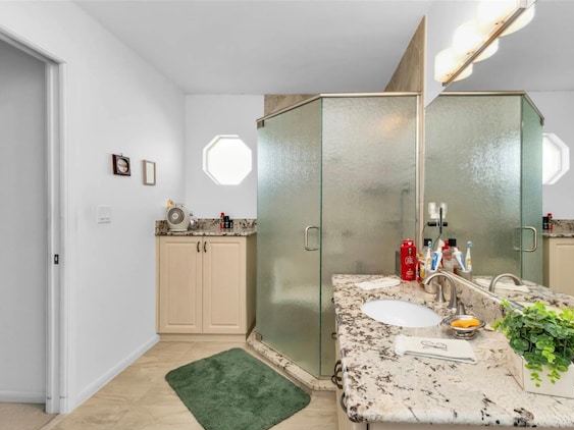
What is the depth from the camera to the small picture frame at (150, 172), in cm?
252.1
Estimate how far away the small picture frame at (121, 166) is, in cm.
218.2
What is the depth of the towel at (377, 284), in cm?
162.2
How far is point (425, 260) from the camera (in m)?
1.60
